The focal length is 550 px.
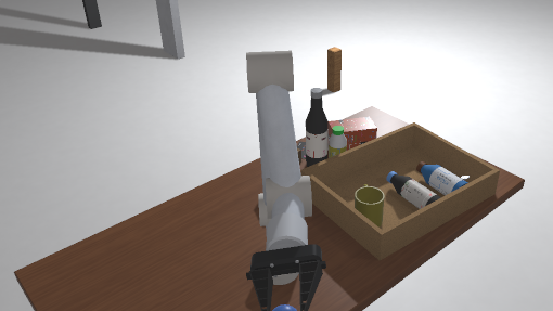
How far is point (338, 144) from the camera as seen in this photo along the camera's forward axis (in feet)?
4.769

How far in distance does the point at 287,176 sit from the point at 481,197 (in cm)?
71.6

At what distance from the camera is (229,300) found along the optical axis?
1.138 meters

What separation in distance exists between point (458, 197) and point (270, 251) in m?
0.686

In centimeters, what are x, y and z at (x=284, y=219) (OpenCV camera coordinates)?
(1.2, 9.0, 77.9)

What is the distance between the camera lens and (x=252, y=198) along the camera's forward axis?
141.3cm

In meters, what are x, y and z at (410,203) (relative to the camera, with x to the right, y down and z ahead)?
(0.337, 0.121, 1.362)

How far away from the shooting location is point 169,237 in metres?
1.306

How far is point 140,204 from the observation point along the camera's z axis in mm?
2410

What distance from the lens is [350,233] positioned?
4.177 ft

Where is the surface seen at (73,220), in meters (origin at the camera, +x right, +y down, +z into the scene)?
(-0.830, 0.266, 2.342)

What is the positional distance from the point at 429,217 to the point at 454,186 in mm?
135

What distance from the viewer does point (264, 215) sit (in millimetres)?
1071

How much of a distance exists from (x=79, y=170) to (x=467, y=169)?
1877 millimetres

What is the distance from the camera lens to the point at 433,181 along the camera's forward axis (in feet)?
4.514

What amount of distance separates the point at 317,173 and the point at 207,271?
1.232 ft

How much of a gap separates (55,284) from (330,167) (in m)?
0.680

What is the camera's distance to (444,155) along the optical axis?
1477mm
